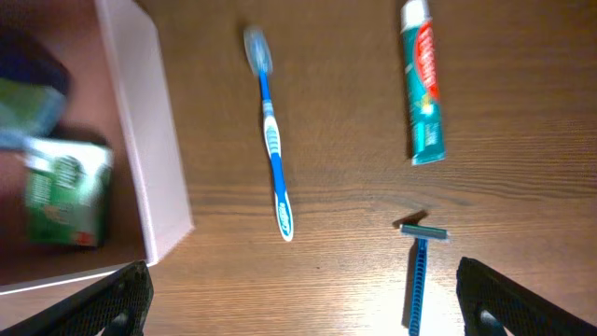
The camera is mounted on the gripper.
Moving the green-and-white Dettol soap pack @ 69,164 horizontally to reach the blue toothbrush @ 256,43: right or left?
right
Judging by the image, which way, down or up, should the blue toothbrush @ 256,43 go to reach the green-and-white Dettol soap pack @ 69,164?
down
